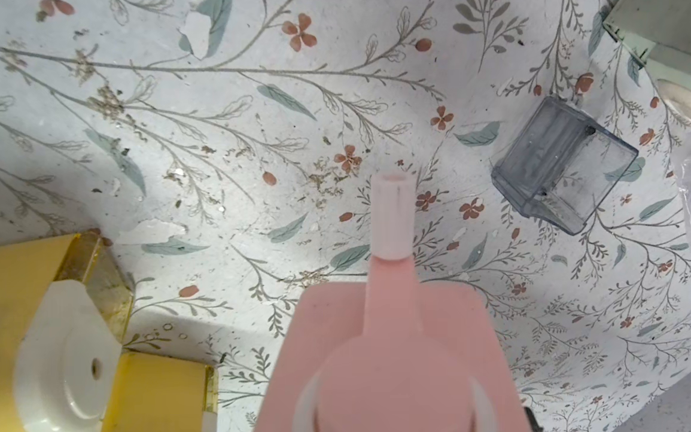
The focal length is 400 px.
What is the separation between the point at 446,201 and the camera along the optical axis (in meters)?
0.24

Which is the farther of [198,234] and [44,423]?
[198,234]

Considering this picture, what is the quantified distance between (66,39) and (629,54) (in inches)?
10.42

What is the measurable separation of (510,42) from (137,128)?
177mm

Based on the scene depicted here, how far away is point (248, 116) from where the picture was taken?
7.68 inches

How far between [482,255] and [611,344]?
0.24 meters

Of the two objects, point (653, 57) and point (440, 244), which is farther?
point (440, 244)

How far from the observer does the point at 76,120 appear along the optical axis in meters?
0.18

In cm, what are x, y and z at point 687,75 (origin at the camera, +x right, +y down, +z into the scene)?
(14.2, -5.5, 15.0)

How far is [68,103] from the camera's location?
181 mm

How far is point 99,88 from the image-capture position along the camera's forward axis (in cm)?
17.9

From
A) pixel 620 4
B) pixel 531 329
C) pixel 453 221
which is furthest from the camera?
pixel 531 329

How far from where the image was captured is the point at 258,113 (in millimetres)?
195

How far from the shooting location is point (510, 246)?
27.6 centimetres

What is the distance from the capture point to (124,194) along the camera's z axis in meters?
0.21

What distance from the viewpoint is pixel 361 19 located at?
0.588ft

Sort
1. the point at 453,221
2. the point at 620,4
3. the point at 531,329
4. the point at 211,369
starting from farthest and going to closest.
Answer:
the point at 531,329 > the point at 211,369 > the point at 453,221 > the point at 620,4

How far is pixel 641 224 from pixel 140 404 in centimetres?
36.5

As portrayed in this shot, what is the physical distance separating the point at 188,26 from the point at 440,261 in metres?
0.19

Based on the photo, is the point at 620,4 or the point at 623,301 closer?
the point at 620,4

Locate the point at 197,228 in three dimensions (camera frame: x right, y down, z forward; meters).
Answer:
(-0.075, 0.007, 0.224)

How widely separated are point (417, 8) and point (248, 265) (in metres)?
0.16

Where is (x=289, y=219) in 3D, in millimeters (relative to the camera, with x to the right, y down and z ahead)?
(-30, 3, 230)
